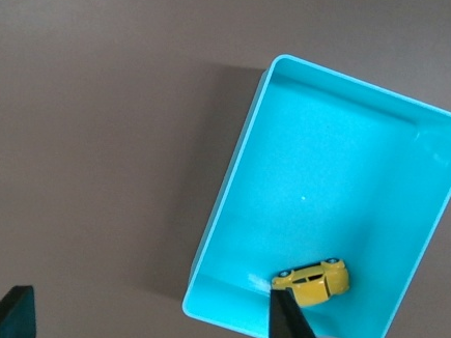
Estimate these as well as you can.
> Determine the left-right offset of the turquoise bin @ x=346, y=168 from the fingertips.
right by 235mm
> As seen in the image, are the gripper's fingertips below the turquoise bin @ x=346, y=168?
yes
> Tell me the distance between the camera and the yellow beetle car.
around 524mm
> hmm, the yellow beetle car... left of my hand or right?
right
